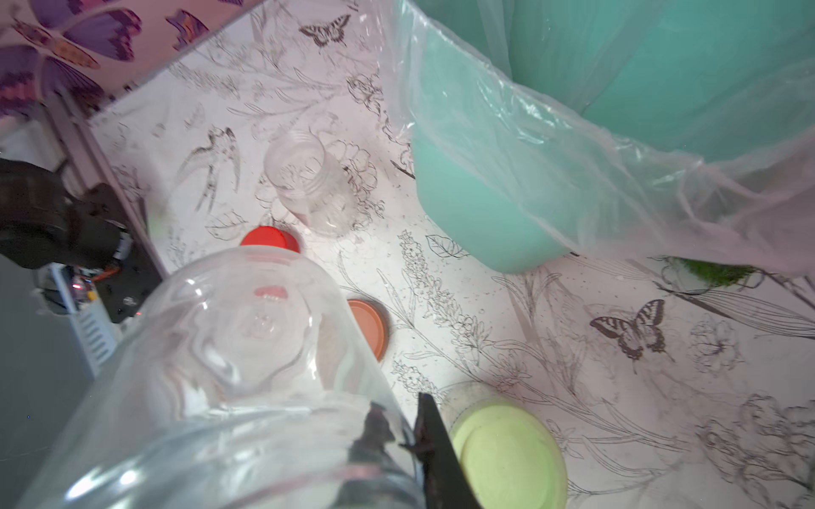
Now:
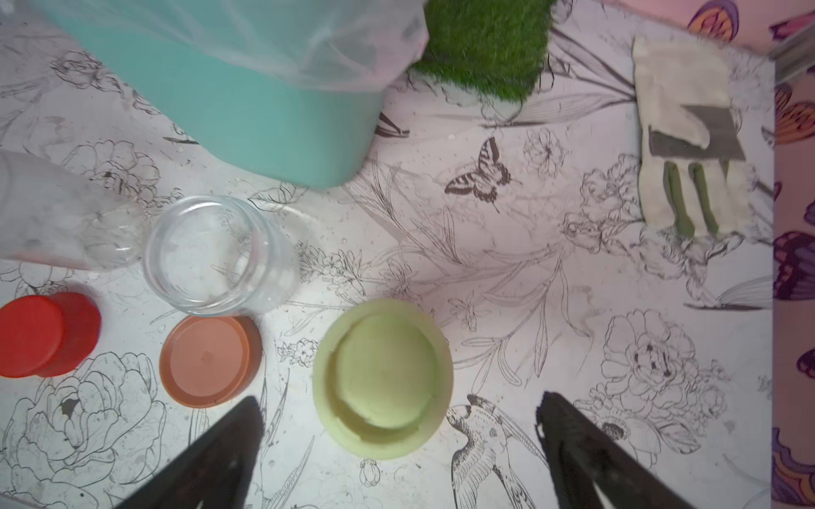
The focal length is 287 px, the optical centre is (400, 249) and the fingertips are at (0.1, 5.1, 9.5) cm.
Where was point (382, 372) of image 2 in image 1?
[501, 467]
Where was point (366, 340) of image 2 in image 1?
[502, 434]
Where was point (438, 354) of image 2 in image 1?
[557, 486]
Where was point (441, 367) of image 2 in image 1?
[553, 501]
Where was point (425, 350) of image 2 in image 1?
[546, 476]
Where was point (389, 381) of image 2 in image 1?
[504, 477]
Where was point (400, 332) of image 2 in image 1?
[532, 446]
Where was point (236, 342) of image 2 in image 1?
[375, 335]
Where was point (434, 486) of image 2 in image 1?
out of view
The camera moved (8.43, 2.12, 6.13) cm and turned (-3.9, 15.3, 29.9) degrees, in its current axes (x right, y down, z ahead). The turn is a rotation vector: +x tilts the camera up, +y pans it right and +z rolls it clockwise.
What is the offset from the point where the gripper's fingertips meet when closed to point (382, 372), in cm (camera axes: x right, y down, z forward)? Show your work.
In image 1: (501, 467)
Lens distortion: small
With the camera's turn undone = (501, 467) rotated by (3.9, -15.3, -29.9) degrees = (498, 370)
Disparity in x = 498 - 382 = 116 px
Pixels from centre = 498 - 400 = 98 px
Depth = (focal length * move right - pixels from centre * move ahead) / disparity = (287 * 8.43 - 98 * 6.13) / 116 = (2419.41 - 600.74) / 116 = 1818.67 / 116 = 15.7 cm
Right of the camera ~ -1.0 cm
Down from the camera ~ 6.3 cm
From the fingertips = (right, down, depth) - fingertips = (-1.0, 6.3, 15.7) - (0.1, 5.1, 9.5) = (-1.1, 1.2, 6.2) cm
Between the fingers? no
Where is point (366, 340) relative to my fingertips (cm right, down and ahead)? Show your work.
In image 1: (502, 434)
Lens distortion: small
With the camera's turn undone = (502, 434) rotated by (3.9, -15.3, -29.9) degrees = (486, 346)
Disparity in x = 486 - 366 = 120 px
Pixels from centre = 486 - 400 = 86 px
Depth = (focal length * move right - pixels from centre * move ahead) / disparity = (287 * 8.43 - 86 * 6.13) / 120 = (2419.41 - 527.18) / 120 = 1892.23 / 120 = 15.8 cm
Right of the camera ~ -1.9 cm
Down from the camera ~ 4.7 cm
From the fingertips = (right, down, depth) - fingertips = (-1.9, 4.7, 15.8) - (0.1, 5.1, 9.5) = (-2.0, -0.4, 6.3) cm
Between the fingers? no
